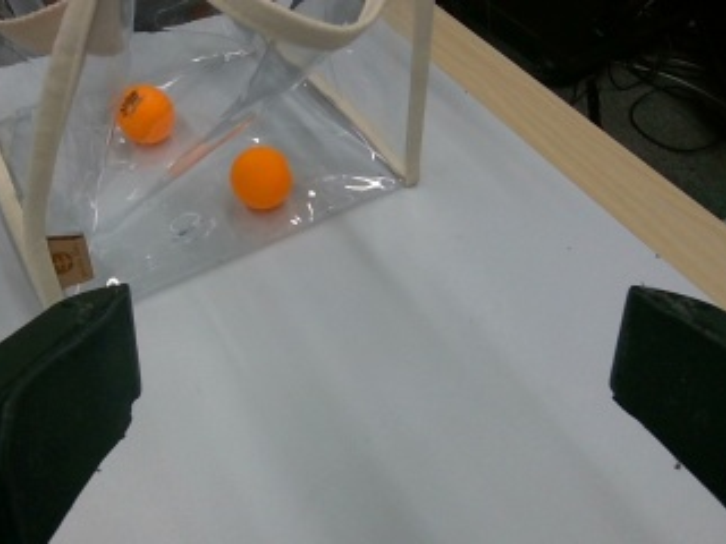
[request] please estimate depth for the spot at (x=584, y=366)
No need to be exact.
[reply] 29 centimeters
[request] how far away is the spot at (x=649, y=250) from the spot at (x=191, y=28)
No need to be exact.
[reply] 41 centimeters
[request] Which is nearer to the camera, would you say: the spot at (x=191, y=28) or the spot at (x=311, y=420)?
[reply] the spot at (x=311, y=420)
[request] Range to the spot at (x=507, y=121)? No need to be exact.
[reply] 44 centimeters
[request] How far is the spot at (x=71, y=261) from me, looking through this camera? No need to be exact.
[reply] 25 centimeters
